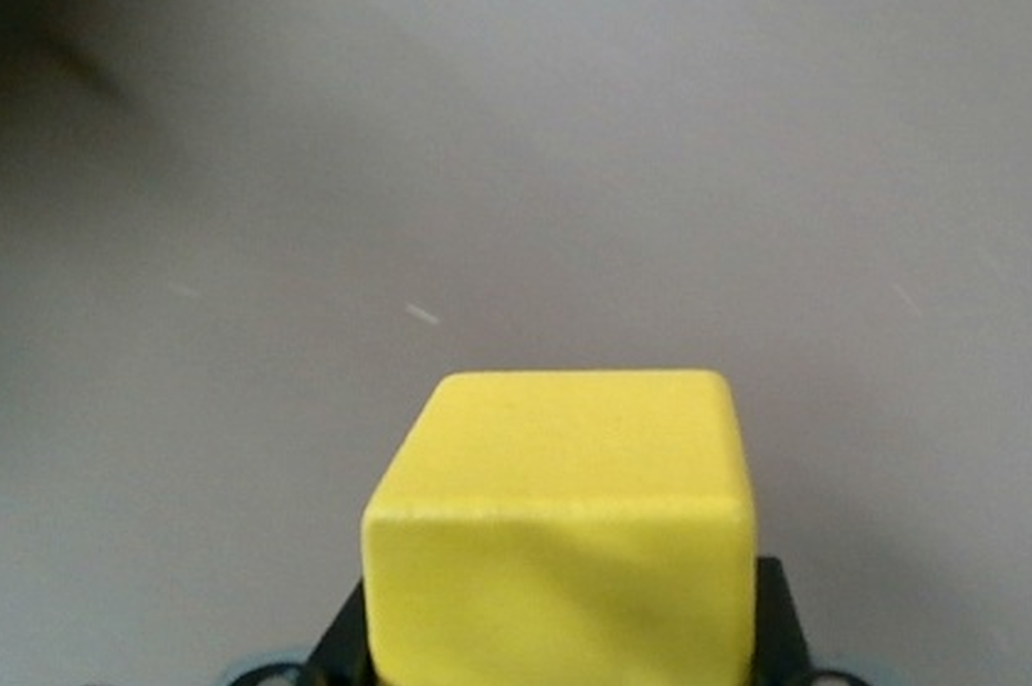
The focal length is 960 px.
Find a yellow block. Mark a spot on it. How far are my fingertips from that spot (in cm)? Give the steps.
Where the fingertips would meet: pixel (585, 608), depth ≈ 16.4 cm
Yellow block: pixel (561, 529), depth ≈ 12.4 cm
Forward = object depth - fingertip depth = 12.4 - 16.4 = -4.0 cm
Right of the fingertips ≈ 0.0 cm
Down from the fingertips ≈ -2.5 cm
Total distance = √(forward² + right² + down²) = √((-4.0)² + 0.0² + (-2.5)²) = 4.7 cm
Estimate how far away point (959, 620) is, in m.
0.382
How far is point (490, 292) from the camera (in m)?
0.387
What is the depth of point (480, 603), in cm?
12.5
